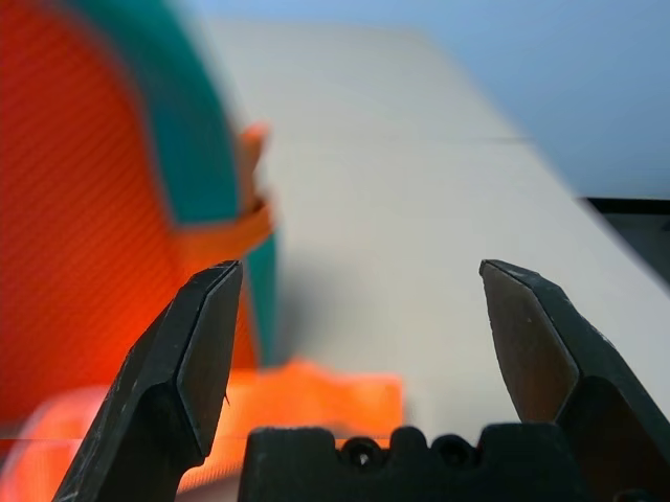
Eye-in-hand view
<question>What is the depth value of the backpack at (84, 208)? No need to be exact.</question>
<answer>The range from the camera to the backpack at (84, 208) is 16cm.</answer>
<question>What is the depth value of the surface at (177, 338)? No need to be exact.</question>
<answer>The range from the camera to the surface at (177, 338) is 9cm.</answer>
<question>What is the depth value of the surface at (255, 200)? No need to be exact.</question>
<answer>The range from the camera to the surface at (255, 200) is 18cm.</answer>
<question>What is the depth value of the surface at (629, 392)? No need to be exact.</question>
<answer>The range from the camera to the surface at (629, 392) is 7cm.</answer>
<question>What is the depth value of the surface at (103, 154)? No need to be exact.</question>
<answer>The range from the camera to the surface at (103, 154) is 15cm.</answer>
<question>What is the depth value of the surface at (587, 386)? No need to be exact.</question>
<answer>The range from the camera to the surface at (587, 386) is 7cm.</answer>
